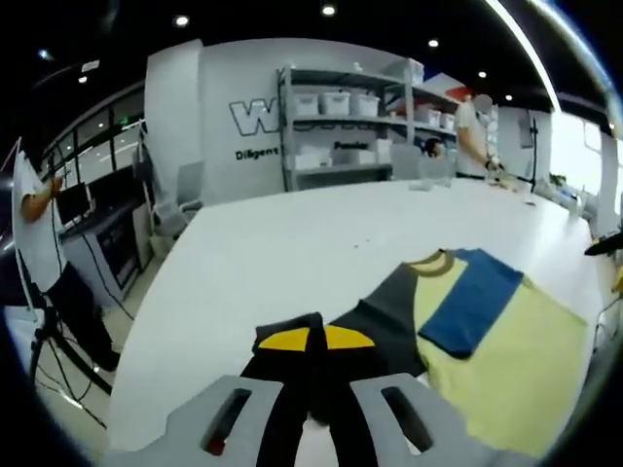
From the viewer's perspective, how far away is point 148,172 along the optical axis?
1.572 meters

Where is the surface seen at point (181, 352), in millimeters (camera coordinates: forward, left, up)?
(209, 189, -168)

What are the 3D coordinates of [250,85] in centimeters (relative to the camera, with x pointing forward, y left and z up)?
(196.9, 79.9, 181.4)

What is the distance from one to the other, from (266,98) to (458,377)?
277.6 centimetres

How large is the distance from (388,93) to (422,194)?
2602 millimetres

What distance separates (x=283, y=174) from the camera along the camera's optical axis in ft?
8.335

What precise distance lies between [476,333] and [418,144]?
3.214 m

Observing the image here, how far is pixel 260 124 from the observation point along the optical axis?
221.0 centimetres

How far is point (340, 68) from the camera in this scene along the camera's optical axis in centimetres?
165.4

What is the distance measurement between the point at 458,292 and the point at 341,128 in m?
2.735

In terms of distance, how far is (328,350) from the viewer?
8.2cm

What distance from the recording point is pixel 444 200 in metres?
0.760

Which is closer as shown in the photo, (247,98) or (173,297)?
(173,297)

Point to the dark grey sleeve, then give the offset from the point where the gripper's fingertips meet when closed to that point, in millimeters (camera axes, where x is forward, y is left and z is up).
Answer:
(384, 311), offset (148, -102, -63)

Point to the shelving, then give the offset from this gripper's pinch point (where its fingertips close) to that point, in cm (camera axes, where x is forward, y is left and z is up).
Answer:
(343, 117), offset (176.1, -28.4, 124.5)

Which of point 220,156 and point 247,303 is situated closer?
point 247,303

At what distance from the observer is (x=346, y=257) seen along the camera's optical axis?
42.7 centimetres

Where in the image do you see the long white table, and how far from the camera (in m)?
(292, 253), 0.453 m

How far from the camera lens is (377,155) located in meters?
2.286

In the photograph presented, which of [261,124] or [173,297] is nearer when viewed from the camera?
[173,297]
